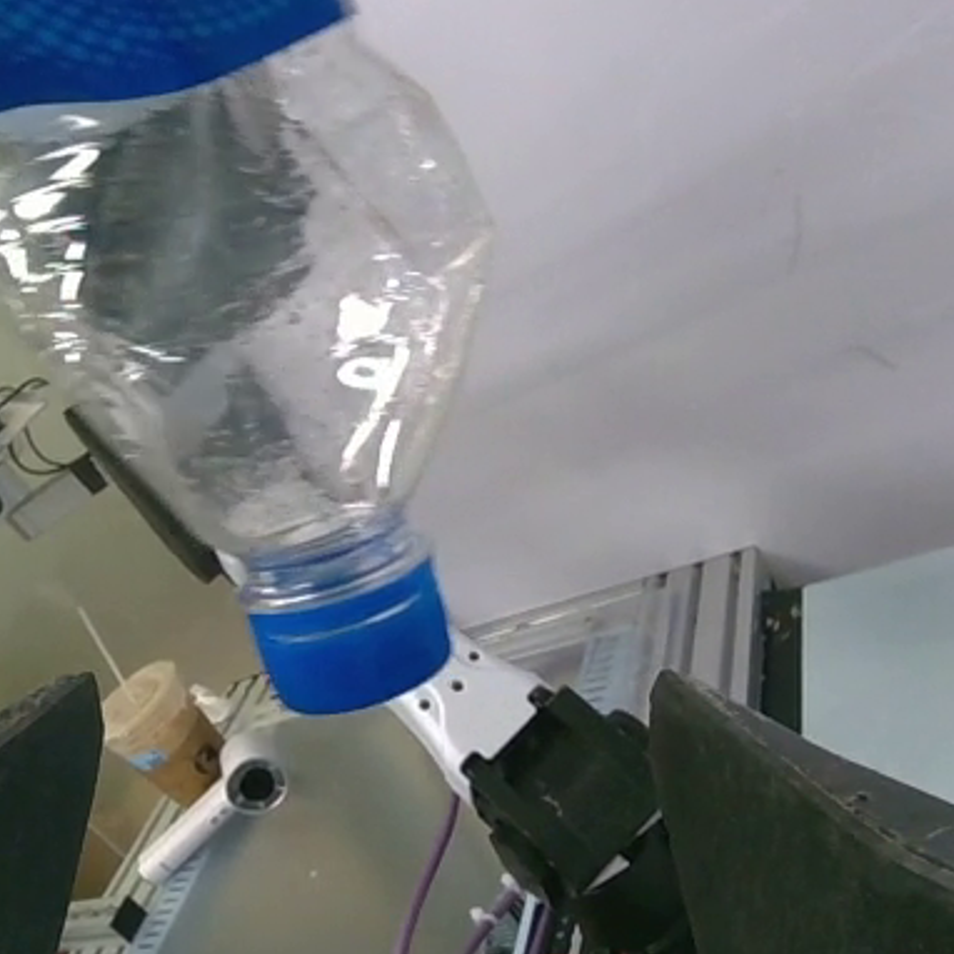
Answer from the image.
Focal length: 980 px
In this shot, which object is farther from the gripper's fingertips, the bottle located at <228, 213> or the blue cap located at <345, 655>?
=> the bottle
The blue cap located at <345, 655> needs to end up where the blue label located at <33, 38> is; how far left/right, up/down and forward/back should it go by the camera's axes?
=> left 3.3 centimeters; up 7.1 centimeters; back 3.7 centimeters
